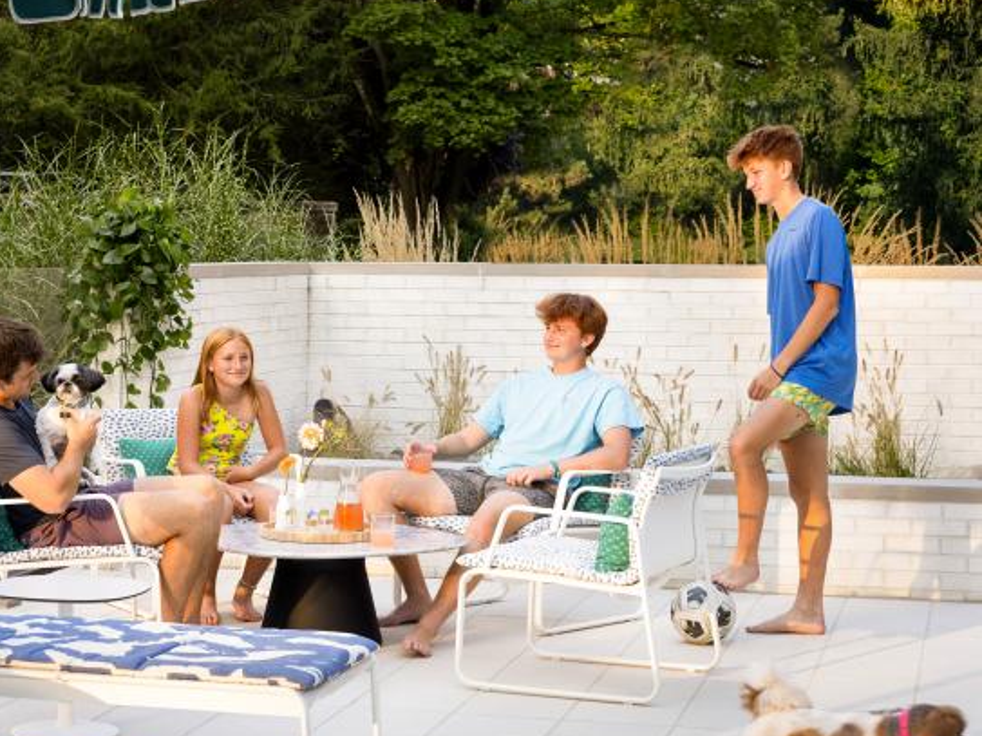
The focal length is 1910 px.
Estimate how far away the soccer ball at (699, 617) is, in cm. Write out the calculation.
Edges: (669, 612), (736, 612)
Real size ~ 24.9 cm
Size in pixels = 736 - 669 = 67 px
Distance from the camera = focal length * real size / size in pixels = 1910 * 24.9 / 67 = 709.8 cm
